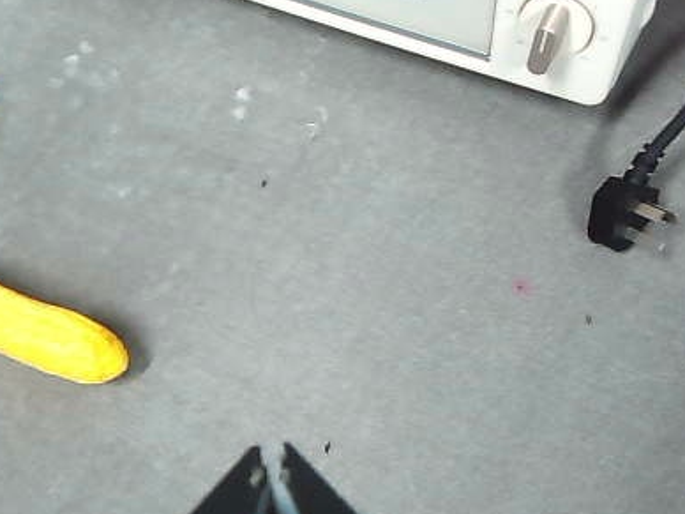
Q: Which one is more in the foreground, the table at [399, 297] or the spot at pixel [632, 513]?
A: It's the spot at pixel [632, 513].
